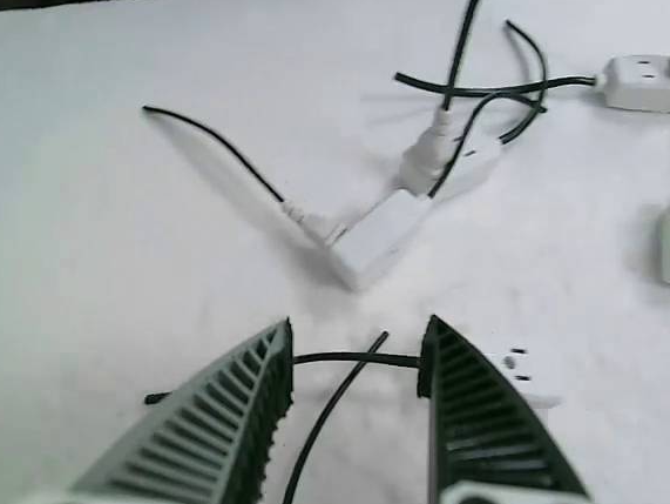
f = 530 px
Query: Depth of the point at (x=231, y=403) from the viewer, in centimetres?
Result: 10.0 cm from the camera.
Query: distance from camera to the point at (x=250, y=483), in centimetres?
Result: Roughly 9.1 cm from the viewpoint.
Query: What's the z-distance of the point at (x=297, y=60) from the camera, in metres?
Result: About 0.352 m from the camera.
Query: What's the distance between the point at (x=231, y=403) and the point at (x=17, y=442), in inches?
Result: 7.4 in
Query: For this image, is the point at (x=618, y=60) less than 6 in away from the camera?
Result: No.
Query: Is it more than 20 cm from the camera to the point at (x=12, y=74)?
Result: Yes.
